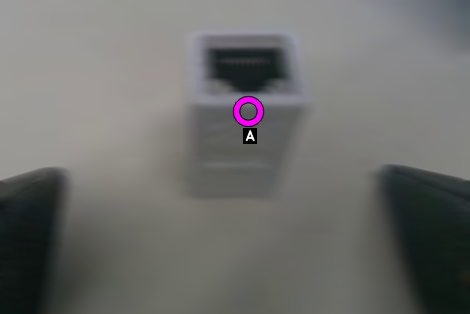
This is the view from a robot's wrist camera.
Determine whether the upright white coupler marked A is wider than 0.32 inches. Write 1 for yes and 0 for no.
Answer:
1
